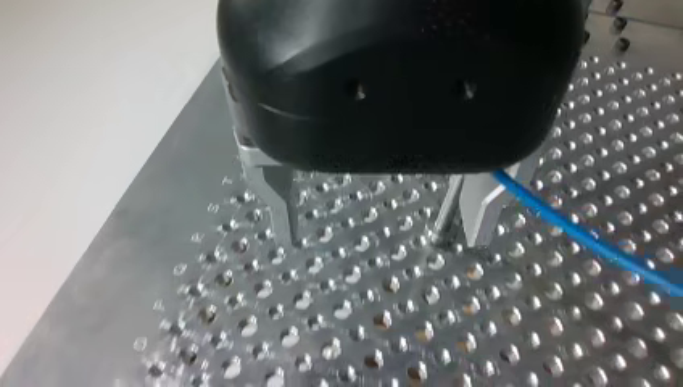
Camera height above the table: 21.9 cm
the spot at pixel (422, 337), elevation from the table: 0.0 cm
